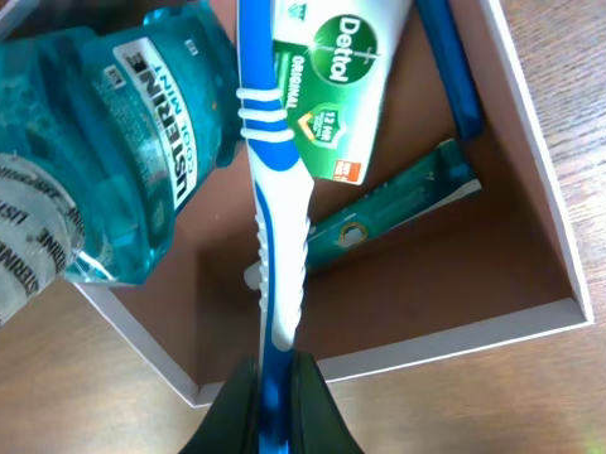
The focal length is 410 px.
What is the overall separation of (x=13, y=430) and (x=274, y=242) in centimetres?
58.9

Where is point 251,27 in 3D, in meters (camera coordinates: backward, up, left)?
(-0.070, 0.034, 0.009)

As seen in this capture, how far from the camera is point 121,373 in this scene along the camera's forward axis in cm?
37.6

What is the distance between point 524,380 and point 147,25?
32.4 centimetres

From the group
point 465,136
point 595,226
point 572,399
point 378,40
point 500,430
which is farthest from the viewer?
point 500,430

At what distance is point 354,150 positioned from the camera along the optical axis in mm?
200

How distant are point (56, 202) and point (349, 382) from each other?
29.3 centimetres

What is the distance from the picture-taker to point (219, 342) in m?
0.250

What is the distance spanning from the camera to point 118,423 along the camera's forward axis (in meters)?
0.426

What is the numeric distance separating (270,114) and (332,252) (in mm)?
172

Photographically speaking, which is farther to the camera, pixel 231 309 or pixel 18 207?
pixel 231 309

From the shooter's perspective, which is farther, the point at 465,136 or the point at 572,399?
the point at 572,399

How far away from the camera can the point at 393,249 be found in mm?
246

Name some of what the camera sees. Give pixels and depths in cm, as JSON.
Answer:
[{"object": "teal packet", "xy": [394, 213], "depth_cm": 22.8}, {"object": "soap box", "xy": [337, 88], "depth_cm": 18.3}, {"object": "blue-and-white toothbrush", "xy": [265, 165], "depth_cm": 7.8}, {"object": "mouthwash bottle", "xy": [80, 165], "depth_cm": 9.7}, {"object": "container", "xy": [457, 333], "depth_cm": 17.8}, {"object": "blue strip", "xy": [451, 76], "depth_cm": 19.3}]

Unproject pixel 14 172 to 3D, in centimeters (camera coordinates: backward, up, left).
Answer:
(-8.4, 1.2, 6.3)

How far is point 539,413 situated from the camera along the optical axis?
321 mm

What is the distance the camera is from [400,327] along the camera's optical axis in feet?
0.642

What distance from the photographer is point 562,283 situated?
0.170m
